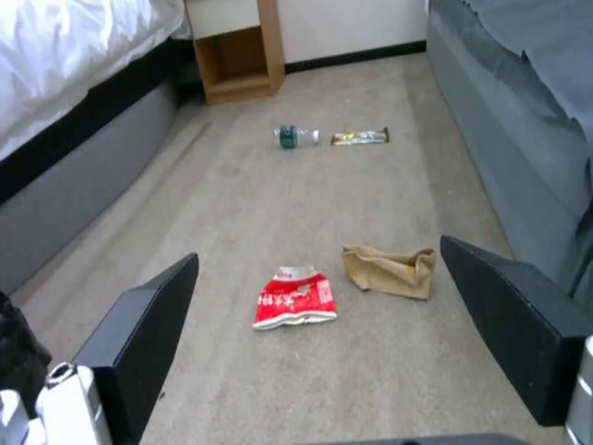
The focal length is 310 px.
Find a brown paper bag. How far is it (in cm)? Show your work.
Location: (390, 272)
Edge pixels: (344, 270), (432, 274)
Apparent span = sqrt((432 - 344)^2 + (274 - 270)^2) = 88 px
Physical span ≈ 17.1 cm
Depth = focal length * physical span / apparent span = 310 * 17.1 / 88 = 60.2 cm
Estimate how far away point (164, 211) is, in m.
1.003
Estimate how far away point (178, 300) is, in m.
0.106
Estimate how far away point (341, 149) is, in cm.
107.6
